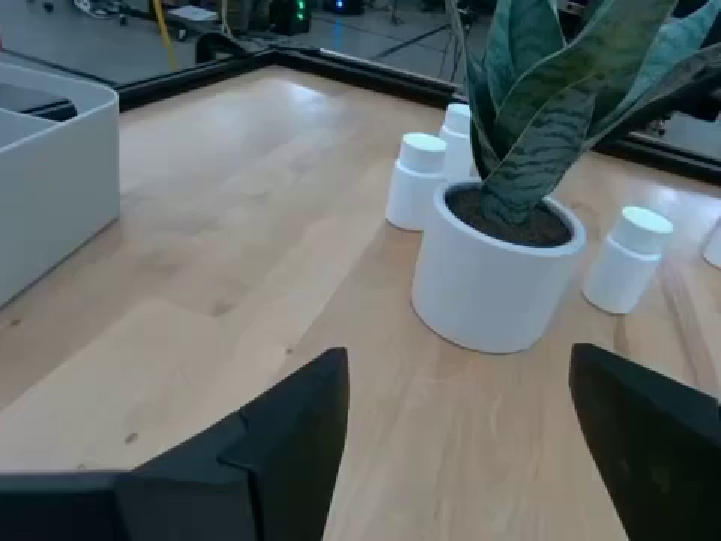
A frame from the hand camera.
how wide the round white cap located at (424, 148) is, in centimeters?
3.4 centimeters

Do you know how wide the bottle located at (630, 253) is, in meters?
0.039 meters

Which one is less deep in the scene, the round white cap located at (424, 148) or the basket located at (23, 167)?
The basket

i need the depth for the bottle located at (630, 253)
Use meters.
0.331 meters

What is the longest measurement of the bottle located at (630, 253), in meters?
0.074 meters

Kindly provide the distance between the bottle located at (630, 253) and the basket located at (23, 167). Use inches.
14.0 inches

